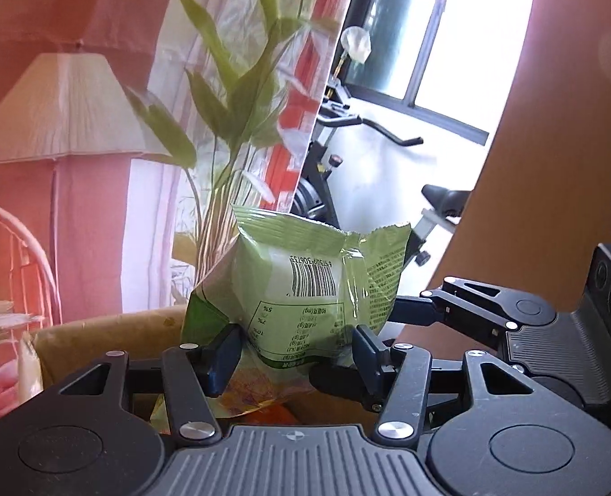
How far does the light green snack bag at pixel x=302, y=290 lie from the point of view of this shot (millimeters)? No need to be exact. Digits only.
124
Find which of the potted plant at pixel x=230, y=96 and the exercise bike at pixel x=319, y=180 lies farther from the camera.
exercise bike
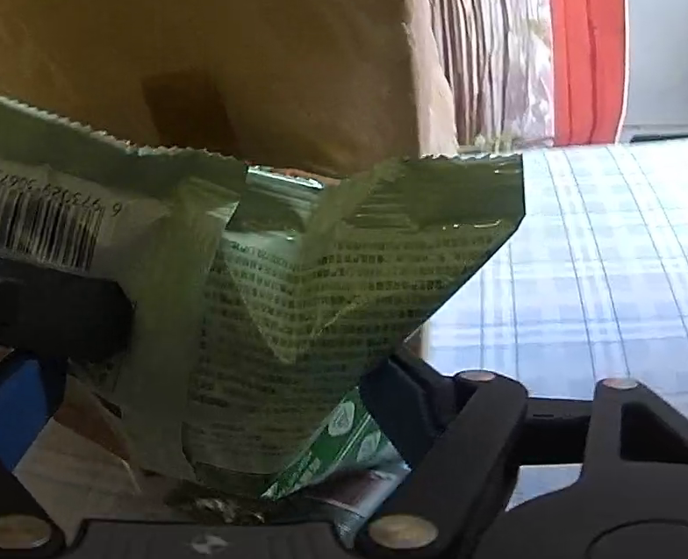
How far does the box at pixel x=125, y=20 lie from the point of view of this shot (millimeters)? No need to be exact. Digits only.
193
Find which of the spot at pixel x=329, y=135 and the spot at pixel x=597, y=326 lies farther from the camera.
spot at pixel x=597, y=326
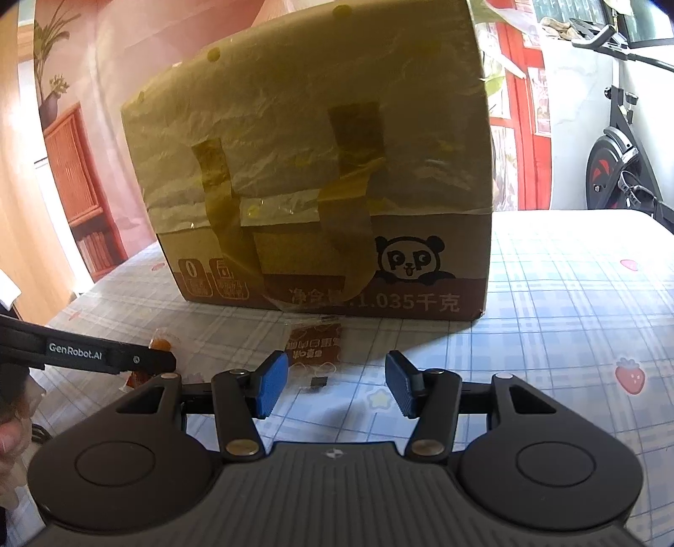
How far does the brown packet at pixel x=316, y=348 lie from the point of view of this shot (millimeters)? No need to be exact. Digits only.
221
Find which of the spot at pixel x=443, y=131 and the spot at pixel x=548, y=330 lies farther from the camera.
spot at pixel x=548, y=330
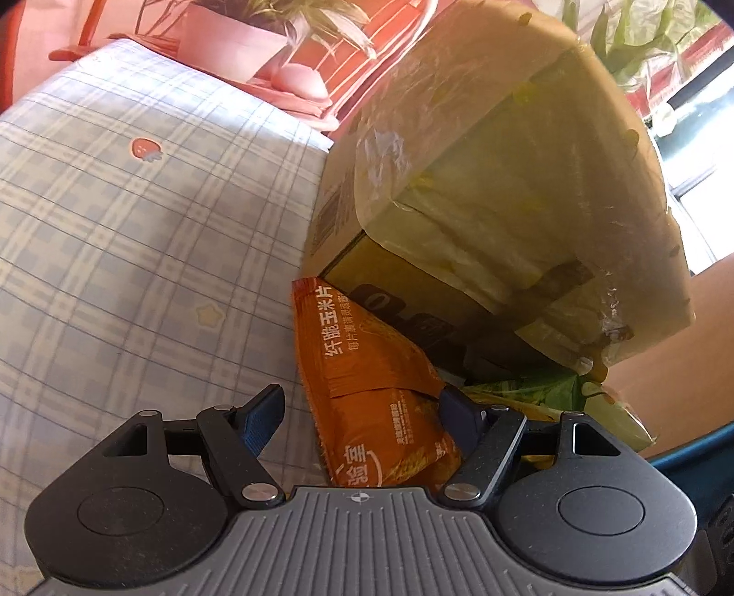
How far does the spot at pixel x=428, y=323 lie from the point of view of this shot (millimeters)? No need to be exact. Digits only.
205
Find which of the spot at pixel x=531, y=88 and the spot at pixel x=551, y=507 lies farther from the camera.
spot at pixel x=531, y=88
